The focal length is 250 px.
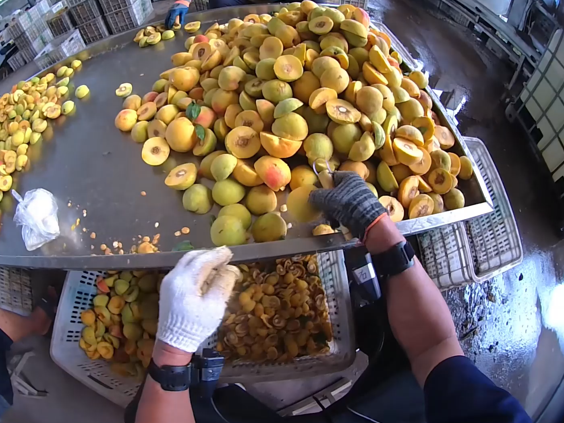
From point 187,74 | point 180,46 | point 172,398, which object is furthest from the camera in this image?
point 180,46

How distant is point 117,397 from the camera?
40.2 cm

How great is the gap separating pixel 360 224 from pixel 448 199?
0.35m

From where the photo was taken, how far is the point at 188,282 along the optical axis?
0.842 ft

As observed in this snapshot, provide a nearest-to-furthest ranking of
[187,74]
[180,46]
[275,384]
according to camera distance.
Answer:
[187,74] < [275,384] < [180,46]

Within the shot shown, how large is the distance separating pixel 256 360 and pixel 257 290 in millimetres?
209

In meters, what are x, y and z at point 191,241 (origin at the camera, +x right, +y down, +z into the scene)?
(-0.167, 0.056, 0.437)

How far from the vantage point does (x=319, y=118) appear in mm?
463

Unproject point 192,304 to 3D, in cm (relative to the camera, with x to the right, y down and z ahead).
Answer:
(-9.6, 10.5, 24.9)

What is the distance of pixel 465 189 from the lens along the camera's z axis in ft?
1.69

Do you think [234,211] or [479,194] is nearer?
[234,211]

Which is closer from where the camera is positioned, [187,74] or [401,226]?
[401,226]

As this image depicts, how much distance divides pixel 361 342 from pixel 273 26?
0.77 m

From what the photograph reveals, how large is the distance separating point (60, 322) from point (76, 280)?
15.0cm

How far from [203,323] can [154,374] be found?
0.323 ft

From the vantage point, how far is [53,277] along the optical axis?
638 mm

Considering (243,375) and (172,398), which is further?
(243,375)

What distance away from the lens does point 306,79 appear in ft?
1.44

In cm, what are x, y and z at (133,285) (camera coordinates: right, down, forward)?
(-42.5, 22.1, 60.5)

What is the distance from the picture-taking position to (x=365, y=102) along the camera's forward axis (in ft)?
1.37

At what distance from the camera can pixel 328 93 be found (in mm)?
418

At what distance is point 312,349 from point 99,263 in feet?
1.89

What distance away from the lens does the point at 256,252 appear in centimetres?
39.6
